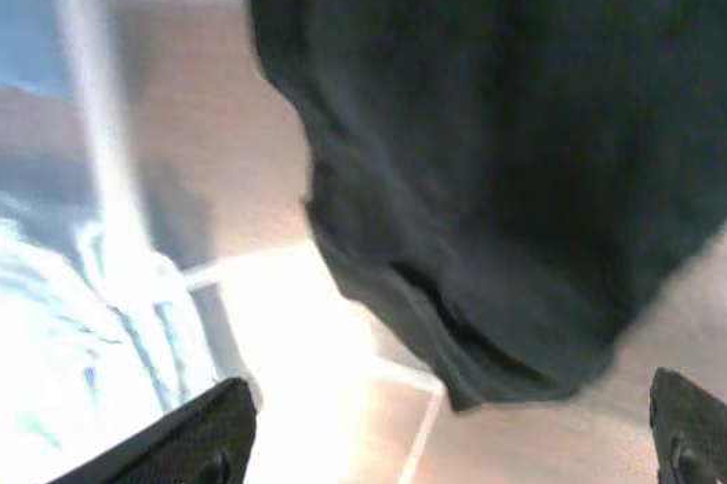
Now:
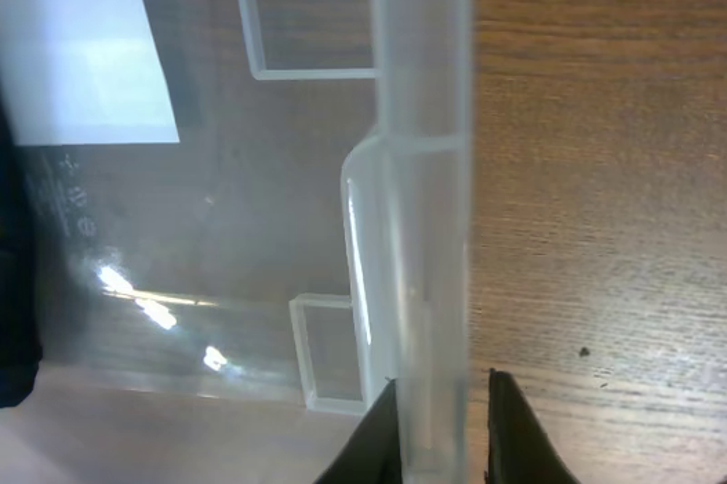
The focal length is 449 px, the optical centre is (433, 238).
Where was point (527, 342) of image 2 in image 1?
out of view
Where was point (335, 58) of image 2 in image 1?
out of view
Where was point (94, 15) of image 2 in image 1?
out of view
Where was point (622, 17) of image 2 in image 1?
out of view
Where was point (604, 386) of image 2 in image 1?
out of view
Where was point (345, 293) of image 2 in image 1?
out of view
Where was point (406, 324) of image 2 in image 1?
out of view
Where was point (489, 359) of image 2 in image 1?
out of view
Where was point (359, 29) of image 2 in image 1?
out of view
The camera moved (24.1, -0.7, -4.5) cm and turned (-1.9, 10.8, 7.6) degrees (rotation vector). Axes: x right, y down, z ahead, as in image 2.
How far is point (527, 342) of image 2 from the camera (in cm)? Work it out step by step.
Same point in image 1: out of view, so can't triangulate
Depth by eye ≈ 22.0 cm
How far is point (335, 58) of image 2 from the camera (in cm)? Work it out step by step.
Same point in image 1: out of view, so can't triangulate
Depth by eye ≈ 18.0 cm
